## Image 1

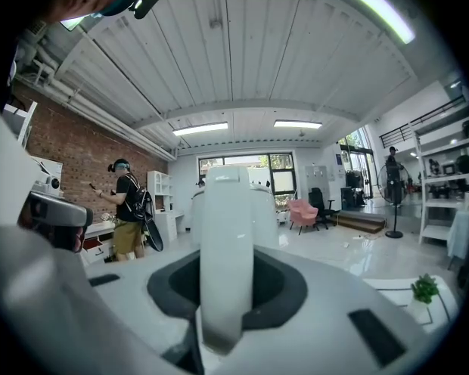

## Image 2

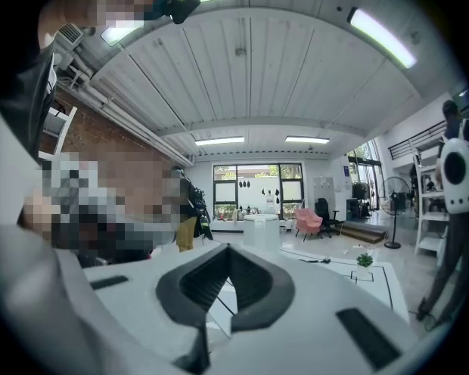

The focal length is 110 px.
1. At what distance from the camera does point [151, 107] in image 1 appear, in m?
Estimated at 1.56 m.
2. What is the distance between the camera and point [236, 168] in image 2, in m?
Depth: 4.48 m.
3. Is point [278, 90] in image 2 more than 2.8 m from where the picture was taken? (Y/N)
N
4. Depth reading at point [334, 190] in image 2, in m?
Approximately 3.28 m.
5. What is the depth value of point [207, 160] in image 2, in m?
The camera is 4.29 m from point [207, 160] in image 2.
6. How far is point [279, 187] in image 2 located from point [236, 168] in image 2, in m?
They're about 1.82 m apart.
